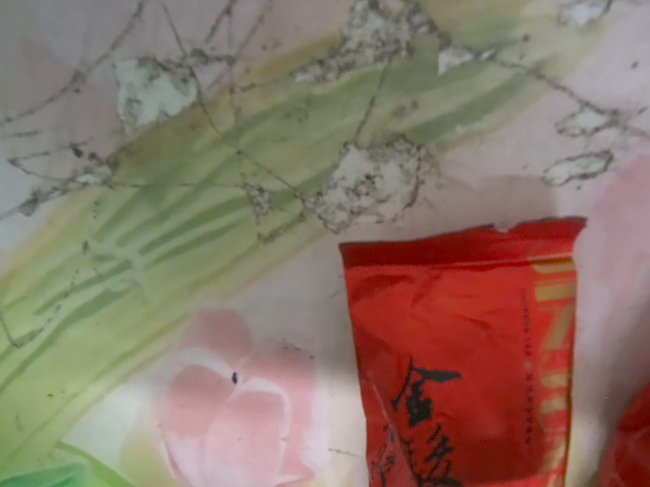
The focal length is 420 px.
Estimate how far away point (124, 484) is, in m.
0.14
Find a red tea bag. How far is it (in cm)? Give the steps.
Position in the image: (460, 301)
Edge pixels: (366, 415), (569, 396)
Apparent size = sqrt((569 - 366)^2 + (415 - 396)^2) = 204 px
Physical size ≈ 5.1 cm
Distance = focal length * physical size / apparent size = 420 * 5.1 / 204 = 10.5 cm
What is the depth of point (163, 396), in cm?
12.5
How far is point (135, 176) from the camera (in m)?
0.10
